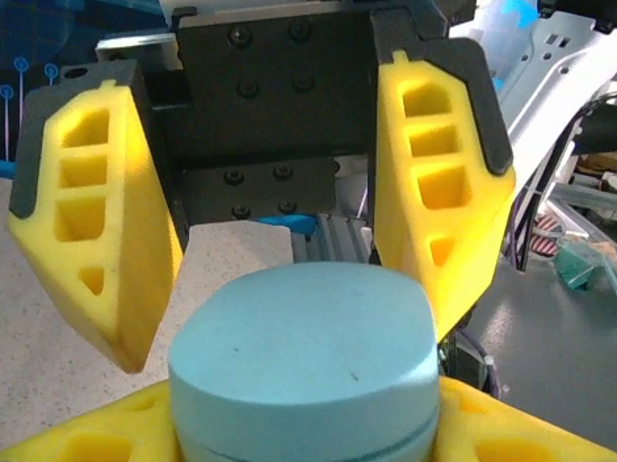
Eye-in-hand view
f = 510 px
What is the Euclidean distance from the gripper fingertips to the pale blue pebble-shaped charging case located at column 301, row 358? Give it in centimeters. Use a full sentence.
From the end effector fingertips to the pale blue pebble-shaped charging case located at column 301, row 358 it is 3.3 centimeters.
